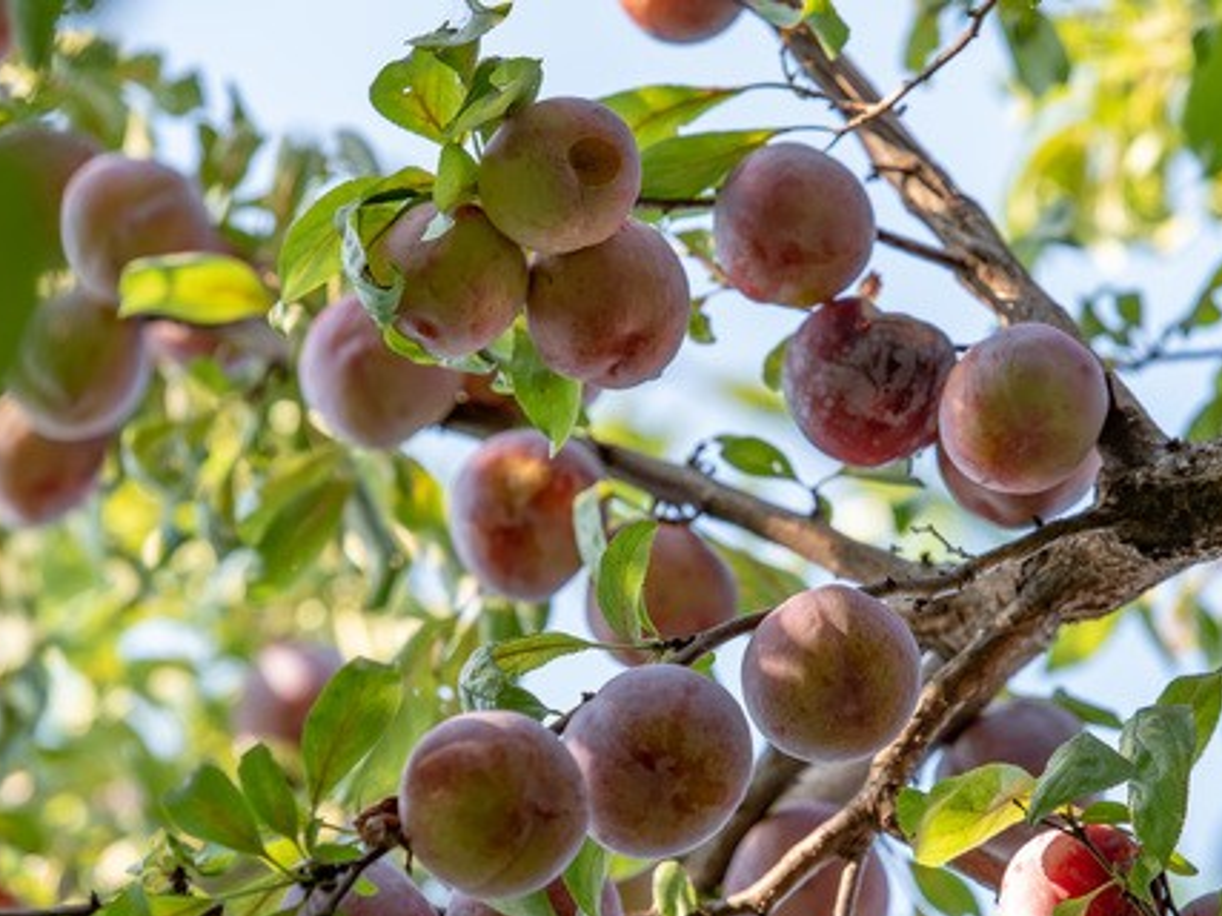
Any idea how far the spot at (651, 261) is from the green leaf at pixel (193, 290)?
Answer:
Around 9.7 in.
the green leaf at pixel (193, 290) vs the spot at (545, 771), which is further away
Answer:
Looks like the green leaf at pixel (193, 290).
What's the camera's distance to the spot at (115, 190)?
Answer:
40.8 in or so.
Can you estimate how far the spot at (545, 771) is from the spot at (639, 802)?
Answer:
I get 1.2 in.
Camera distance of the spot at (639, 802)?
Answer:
Looks like 28.9 in.
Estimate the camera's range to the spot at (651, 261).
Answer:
Around 30.5 in.
